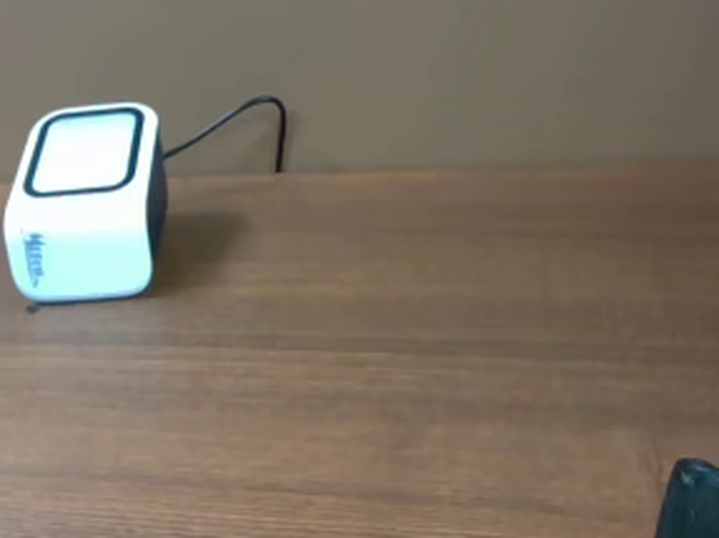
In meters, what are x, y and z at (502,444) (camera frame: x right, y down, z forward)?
(0.061, 0.075, 0.370)

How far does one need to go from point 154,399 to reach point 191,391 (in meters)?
0.019

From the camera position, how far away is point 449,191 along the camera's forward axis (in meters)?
0.592

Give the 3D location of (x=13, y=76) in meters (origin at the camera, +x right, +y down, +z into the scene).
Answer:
(-0.276, -0.153, 0.613)

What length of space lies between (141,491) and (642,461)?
8.32 inches

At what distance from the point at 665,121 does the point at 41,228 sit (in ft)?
1.416

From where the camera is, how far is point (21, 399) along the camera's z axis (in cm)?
41.3

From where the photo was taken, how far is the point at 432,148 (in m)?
0.619

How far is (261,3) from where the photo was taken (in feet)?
1.862

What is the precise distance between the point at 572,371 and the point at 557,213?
0.547ft

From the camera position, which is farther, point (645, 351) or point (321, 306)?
point (321, 306)

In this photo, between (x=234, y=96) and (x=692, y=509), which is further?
(x=234, y=96)

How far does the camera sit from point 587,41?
22.32 inches

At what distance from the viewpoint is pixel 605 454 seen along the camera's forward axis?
1.191 ft

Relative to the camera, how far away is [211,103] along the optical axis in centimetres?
61.2

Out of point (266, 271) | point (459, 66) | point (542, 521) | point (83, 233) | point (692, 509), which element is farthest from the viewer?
point (459, 66)

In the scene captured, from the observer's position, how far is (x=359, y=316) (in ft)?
1.515

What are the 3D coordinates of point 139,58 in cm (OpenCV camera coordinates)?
(-16.8, -16.1, 59.7)

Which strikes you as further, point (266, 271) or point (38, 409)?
point (266, 271)

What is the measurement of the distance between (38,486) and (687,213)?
1.361 ft

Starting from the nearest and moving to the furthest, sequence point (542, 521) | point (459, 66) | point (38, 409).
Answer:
point (542, 521) < point (38, 409) < point (459, 66)

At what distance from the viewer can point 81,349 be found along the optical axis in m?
0.448

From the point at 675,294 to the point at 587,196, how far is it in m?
0.125
